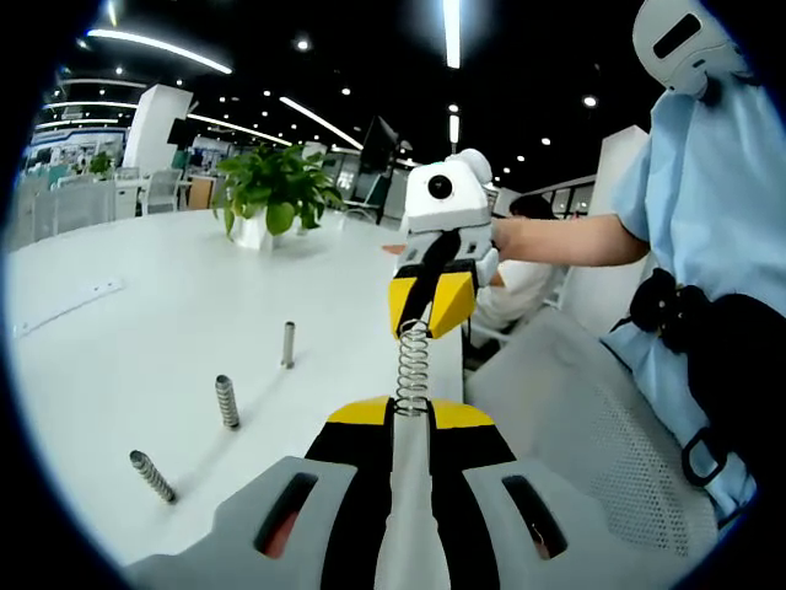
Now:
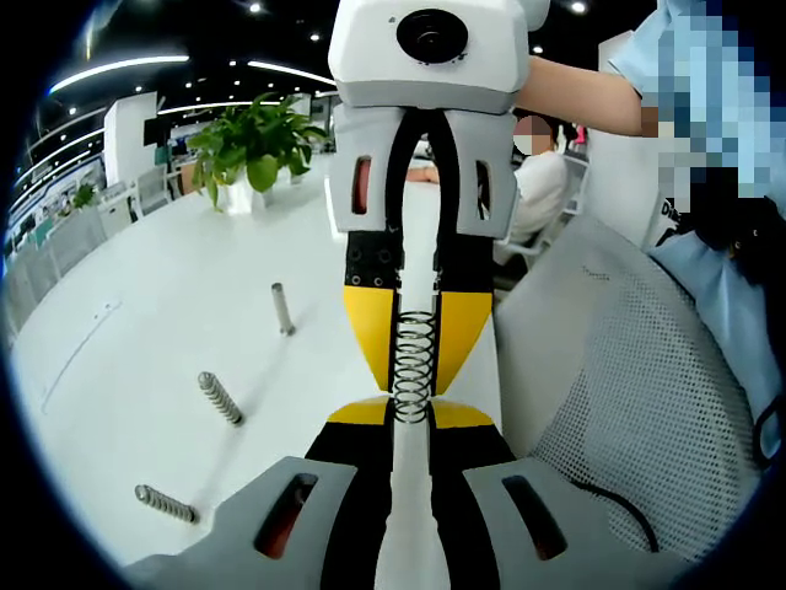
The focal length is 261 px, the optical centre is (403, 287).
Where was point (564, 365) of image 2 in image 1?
[520, 426]
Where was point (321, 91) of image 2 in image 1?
[337, 146]
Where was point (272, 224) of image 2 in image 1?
[277, 266]
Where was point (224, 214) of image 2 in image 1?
[233, 243]
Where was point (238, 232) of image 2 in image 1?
[245, 264]
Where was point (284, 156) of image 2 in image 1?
[300, 207]
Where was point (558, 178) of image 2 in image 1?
[543, 272]
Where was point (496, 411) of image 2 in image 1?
hidden
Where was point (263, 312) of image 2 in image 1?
[265, 344]
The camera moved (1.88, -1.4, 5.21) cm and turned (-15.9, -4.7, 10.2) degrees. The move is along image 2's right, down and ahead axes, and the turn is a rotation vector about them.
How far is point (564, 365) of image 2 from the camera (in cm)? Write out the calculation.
Same point in image 1: (520, 426)
Lens distortion: too large to triangulate
Depth by eye ~ 19.1 cm
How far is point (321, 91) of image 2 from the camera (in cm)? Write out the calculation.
Same point in image 1: (337, 146)
Lens distortion: too large to triangulate
Depth by eye ~ 460.3 cm
